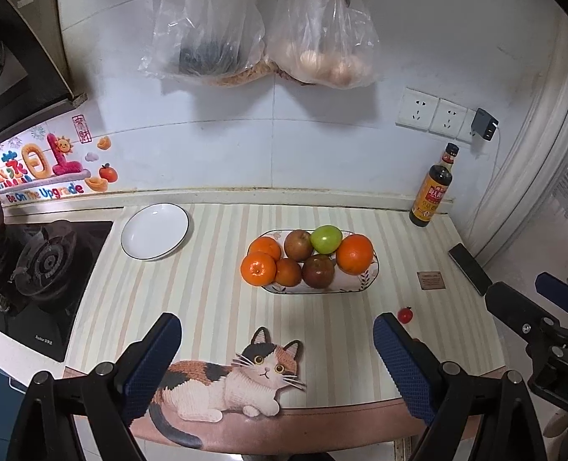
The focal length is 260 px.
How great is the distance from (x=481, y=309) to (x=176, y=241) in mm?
757

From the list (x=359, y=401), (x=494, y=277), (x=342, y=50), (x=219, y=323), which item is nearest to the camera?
(x=342, y=50)

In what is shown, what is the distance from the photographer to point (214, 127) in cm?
49.7

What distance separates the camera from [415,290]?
505 millimetres

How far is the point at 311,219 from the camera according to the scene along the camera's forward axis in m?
0.628

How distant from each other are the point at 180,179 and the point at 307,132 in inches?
13.01

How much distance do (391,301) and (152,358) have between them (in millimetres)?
502

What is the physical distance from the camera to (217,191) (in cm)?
62.0

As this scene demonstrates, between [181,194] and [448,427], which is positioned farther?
[181,194]

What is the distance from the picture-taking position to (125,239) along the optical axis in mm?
530

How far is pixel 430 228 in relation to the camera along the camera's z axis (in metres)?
0.635

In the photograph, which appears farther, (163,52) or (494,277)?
(494,277)

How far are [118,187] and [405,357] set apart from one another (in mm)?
742

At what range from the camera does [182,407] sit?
0.327m

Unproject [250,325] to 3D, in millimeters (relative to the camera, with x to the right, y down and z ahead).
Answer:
(-61, 173, 443)

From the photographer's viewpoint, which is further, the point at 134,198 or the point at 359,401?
the point at 134,198

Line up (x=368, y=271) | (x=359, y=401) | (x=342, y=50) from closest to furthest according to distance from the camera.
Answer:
(x=342, y=50) < (x=359, y=401) < (x=368, y=271)

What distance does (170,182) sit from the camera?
1.973 feet

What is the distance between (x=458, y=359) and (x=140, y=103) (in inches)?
33.76

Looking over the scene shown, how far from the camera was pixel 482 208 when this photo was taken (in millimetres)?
556

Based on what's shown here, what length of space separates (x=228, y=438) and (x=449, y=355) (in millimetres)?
449

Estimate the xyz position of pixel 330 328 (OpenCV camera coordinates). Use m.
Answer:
(0.087, 0.181, 0.445)

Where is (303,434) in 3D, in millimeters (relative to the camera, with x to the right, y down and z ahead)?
(35, 326, 313)
